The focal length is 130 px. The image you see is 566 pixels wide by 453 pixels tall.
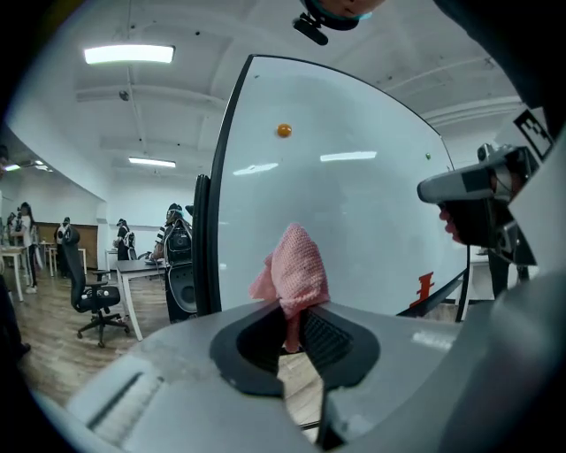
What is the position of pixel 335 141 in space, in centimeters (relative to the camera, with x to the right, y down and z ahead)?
(11.5, -20.1, 25.9)

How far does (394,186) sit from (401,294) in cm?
27.6

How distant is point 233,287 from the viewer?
0.650ft

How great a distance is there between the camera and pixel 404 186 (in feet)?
0.937

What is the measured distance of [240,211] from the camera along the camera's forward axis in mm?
211

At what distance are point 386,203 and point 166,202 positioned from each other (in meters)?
4.719

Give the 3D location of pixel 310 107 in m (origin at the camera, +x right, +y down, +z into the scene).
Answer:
(0.065, -0.306, 0.262)

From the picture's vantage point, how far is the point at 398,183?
0.924ft

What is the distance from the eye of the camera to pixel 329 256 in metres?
0.229

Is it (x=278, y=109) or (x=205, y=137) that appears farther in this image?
(x=205, y=137)

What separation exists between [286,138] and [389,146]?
0.317m

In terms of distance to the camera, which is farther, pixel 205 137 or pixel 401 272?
pixel 205 137

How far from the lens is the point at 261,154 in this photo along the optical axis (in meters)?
0.227

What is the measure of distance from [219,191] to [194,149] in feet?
12.731

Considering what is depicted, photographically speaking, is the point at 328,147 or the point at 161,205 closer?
the point at 328,147

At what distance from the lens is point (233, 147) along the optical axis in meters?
0.219

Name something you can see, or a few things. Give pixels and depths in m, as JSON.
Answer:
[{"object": "cloth", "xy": [294, 271], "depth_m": 0.096}]

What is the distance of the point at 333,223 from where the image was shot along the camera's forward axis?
236 millimetres
